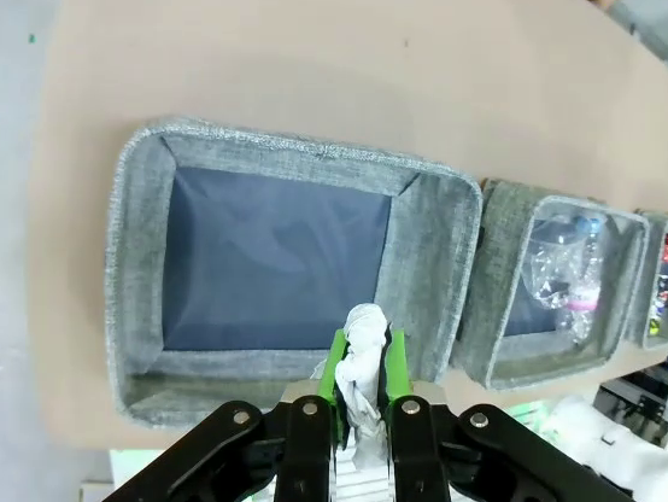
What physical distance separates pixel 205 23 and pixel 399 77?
0.613 ft

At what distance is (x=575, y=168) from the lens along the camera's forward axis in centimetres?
51.6

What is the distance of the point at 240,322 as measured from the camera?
38.9cm

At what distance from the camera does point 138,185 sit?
31.6cm

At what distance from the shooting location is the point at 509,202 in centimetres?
41.2

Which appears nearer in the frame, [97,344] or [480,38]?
[97,344]

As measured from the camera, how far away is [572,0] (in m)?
0.452

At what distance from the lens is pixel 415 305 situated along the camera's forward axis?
0.432m

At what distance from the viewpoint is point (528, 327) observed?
0.542m

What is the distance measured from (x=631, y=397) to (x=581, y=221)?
5.595 ft

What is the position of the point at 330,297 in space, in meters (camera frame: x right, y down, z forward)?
(-0.003, 0.044, 0.417)

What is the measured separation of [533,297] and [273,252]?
0.352 meters

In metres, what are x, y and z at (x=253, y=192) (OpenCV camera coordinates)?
(-0.068, -0.049, 0.363)

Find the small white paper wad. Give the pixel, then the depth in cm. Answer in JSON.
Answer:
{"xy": [362, 352], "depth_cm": 14.2}

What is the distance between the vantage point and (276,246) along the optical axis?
0.384 m

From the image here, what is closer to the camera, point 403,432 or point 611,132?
point 403,432

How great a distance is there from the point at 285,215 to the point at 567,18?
1.462 ft
